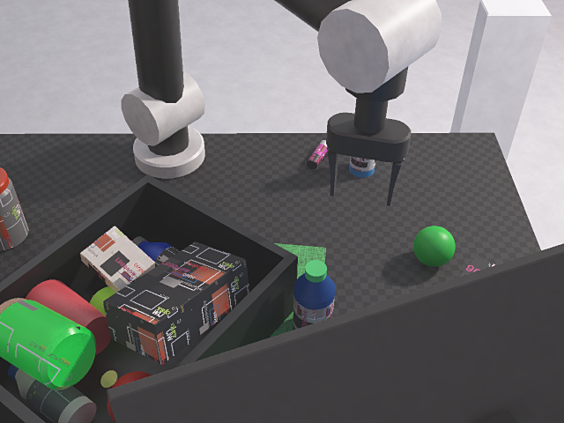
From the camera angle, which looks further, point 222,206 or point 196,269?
point 222,206

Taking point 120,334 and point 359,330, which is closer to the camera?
point 359,330

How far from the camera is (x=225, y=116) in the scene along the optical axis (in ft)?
8.318

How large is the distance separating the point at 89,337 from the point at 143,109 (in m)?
0.474

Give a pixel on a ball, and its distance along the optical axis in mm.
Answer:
(434, 246), 1071 mm

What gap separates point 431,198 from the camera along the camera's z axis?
123.6 centimetres

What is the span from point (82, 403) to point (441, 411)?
19.88 inches

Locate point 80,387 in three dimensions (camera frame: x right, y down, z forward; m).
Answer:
(-0.282, 0.246, 0.943)

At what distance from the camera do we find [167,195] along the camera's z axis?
1.065 metres

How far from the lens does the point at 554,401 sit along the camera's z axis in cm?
65.2

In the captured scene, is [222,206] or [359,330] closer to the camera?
[359,330]

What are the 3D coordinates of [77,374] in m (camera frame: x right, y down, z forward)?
(-0.254, 0.204, 0.838)

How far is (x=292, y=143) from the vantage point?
135.1 centimetres

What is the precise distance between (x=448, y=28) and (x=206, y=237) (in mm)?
2320

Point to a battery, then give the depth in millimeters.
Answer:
(317, 155), 1291 millimeters

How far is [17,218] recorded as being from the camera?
1.110m

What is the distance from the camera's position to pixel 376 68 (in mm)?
766

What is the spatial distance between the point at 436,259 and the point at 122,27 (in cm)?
234.2

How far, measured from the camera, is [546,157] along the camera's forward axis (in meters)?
2.378
